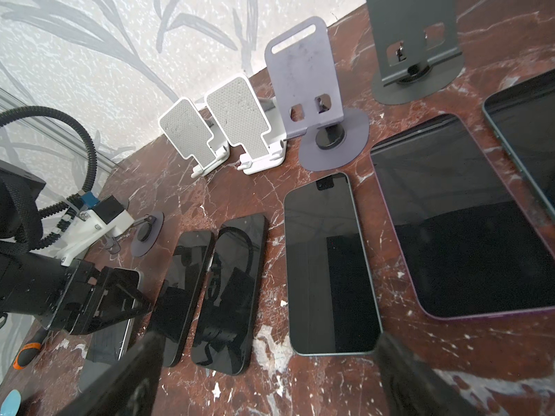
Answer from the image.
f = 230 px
> What's the depth to the grey phone stand @ <145, 236>? I need it in millimetres.
395
> Straight-line distance, point <252, 70> to the grey phone stand @ <145, 236>? I need it in millimetres.
387
> How far is point <528, 193> from me, looking through this camera? I need it in millimetres.
161
> What's the distance to point <411, 237> from the camera position? I need it in millimetres.
178
> In terms of distance from the camera, does point <110, 150> exceed point <370, 297>? Reply YES or NO.
YES
